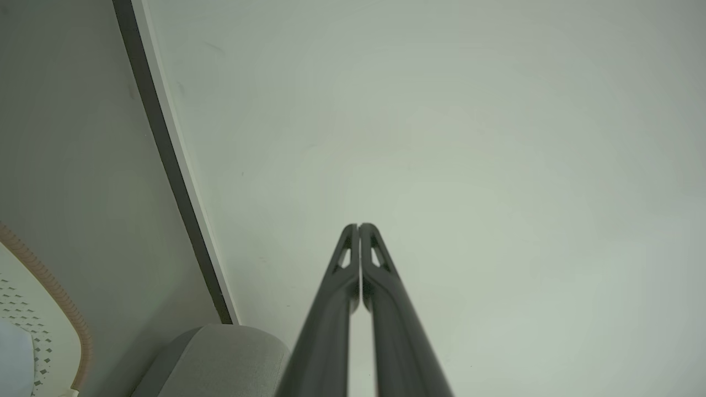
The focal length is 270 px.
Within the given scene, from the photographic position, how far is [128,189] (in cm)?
55.8

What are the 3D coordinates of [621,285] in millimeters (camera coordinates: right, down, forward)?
(817, 231, 787)

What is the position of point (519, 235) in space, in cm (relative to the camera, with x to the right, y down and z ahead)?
(44.8, 6.9, 72.4)

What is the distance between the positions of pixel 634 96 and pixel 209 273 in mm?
1164

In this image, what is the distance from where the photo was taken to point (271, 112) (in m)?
0.593

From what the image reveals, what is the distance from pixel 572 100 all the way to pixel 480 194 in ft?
0.890

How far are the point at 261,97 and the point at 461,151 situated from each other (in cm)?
46.5

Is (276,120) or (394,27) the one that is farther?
(276,120)

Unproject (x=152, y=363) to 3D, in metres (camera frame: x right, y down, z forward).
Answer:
(-0.487, 0.370, 0.624)

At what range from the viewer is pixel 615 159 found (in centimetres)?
60.7

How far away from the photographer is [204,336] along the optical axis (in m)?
0.659

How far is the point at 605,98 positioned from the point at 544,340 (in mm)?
803

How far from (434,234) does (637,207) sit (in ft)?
1.694

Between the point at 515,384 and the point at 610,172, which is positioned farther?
the point at 515,384

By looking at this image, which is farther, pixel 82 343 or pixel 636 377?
pixel 636 377

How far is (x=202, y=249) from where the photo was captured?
2.543 ft

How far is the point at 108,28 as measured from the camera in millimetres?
486

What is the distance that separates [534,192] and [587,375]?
3.019 feet

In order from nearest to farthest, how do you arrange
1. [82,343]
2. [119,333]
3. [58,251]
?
1. [82,343]
2. [58,251]
3. [119,333]

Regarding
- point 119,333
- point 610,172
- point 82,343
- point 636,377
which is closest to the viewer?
point 82,343

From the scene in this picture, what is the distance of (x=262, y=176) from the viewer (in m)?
0.667

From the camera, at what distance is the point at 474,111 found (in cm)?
57.8

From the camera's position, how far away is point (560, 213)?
2.245 feet
